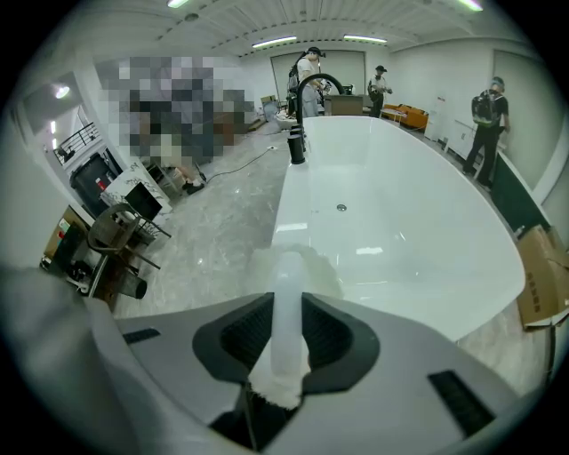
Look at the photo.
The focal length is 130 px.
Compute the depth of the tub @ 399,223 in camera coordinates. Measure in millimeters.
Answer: 674mm
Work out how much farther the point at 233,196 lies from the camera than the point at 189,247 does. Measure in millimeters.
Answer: 334mm
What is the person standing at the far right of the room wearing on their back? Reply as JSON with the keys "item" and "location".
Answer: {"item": "backpack", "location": "on the person's back"}
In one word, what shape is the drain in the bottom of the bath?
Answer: Round
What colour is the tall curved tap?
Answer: Black
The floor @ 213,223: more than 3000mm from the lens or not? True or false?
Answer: false
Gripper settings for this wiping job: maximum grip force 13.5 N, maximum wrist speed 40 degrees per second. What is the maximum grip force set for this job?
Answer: The maximum grip force is set to 13.5 N.
